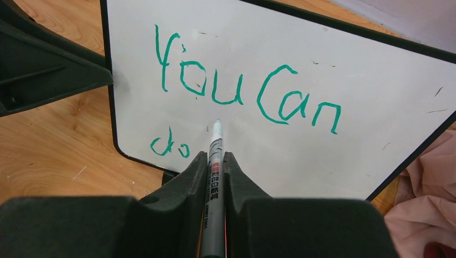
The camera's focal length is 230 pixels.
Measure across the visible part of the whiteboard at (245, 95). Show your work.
Physical size ≈ 29.5 cm
Edges: (111, 61), (429, 142)
Size in the image = sqrt((429 - 111)^2 + (142 - 61)^2) = 328 px
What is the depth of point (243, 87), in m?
0.205
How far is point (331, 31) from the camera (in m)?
0.165
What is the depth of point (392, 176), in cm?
22.1
